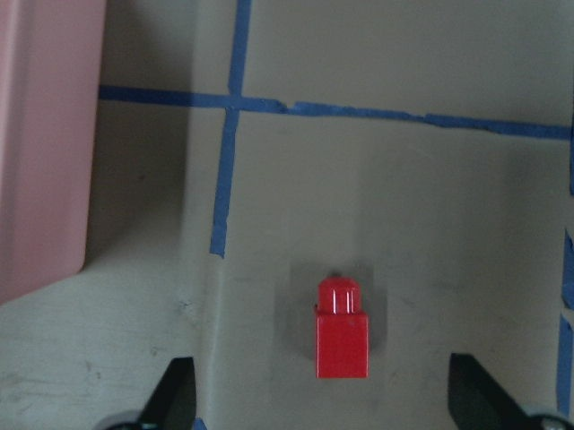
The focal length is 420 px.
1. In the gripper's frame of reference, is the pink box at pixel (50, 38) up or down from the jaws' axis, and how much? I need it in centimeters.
It's 14.2 centimeters up.
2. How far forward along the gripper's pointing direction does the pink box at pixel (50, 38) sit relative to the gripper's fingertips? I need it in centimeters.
Something like 6.9 centimeters.
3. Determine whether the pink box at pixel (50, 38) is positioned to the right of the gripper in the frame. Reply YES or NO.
NO.
